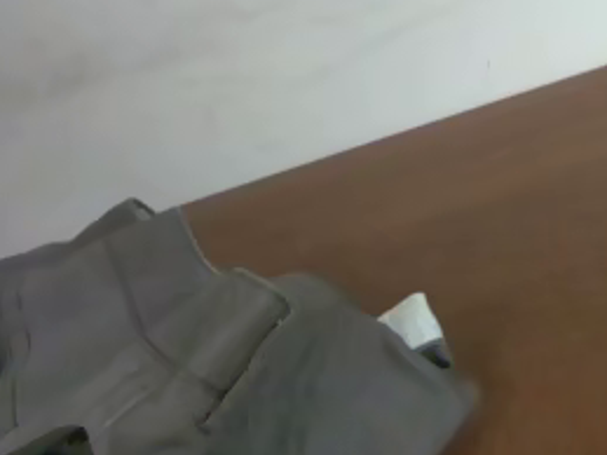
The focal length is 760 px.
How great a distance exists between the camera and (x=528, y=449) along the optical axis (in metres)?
0.310

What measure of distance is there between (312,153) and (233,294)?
392mm

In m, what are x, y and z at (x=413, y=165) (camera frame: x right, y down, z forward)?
(0.083, -0.046, 0.567)

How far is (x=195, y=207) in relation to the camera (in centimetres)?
63.4

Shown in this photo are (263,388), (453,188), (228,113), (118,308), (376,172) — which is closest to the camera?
(263,388)

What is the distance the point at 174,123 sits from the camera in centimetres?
62.8

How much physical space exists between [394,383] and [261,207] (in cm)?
30.2

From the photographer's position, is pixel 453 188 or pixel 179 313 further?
pixel 453 188

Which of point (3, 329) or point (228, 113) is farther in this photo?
point (228, 113)

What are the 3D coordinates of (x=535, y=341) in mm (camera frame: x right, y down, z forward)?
(113, 56, 361)

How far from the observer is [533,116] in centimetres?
57.0

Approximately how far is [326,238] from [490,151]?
0.449ft

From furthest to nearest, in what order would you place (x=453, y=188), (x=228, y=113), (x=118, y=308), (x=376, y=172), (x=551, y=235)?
1. (x=228, y=113)
2. (x=376, y=172)
3. (x=453, y=188)
4. (x=551, y=235)
5. (x=118, y=308)

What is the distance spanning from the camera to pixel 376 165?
23.20 inches

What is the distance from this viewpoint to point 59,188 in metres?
0.652

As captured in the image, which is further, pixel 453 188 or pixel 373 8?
pixel 373 8

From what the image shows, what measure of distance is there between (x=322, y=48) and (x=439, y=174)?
0.477 feet

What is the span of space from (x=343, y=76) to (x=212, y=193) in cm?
14.5

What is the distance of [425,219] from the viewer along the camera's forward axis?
19.50 inches

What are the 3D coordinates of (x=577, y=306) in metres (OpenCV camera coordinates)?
(0.138, 0.041, 0.370)

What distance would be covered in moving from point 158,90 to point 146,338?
35.2 cm

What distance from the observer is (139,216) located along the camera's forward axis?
418mm

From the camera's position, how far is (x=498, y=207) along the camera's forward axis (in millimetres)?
475
